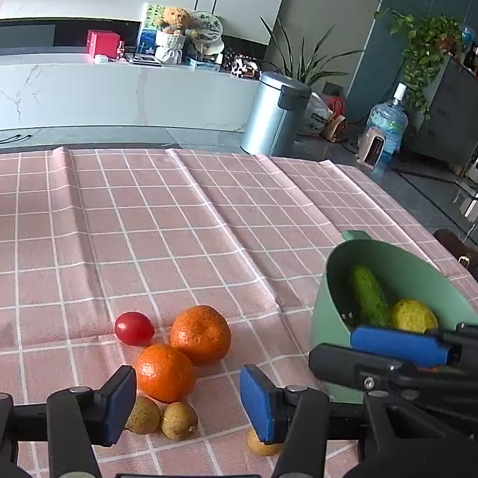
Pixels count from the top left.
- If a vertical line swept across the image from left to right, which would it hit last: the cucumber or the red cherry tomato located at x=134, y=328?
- The cucumber.
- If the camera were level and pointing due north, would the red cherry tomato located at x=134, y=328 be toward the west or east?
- West.
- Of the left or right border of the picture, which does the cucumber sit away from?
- Left.
